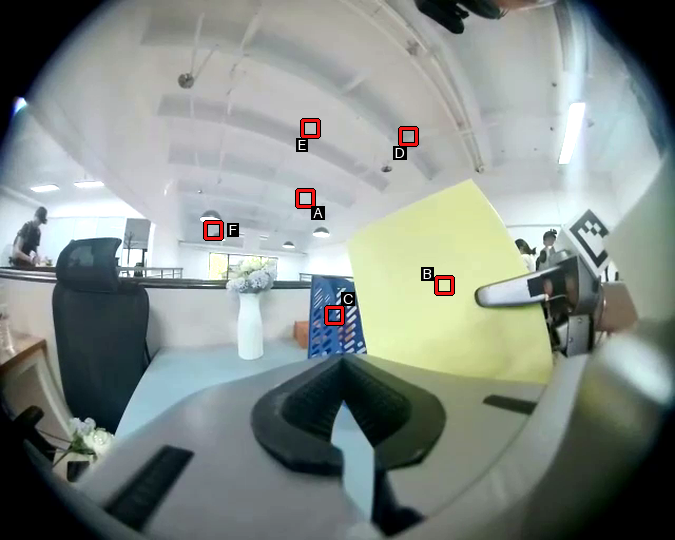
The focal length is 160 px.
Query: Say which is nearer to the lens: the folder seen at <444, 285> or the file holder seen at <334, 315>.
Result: The folder
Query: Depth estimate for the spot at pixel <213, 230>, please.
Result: 482 centimeters
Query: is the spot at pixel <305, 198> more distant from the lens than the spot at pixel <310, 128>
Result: Yes
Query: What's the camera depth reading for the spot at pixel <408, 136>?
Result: 228 centimeters
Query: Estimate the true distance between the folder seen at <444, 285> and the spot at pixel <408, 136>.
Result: 348 centimeters
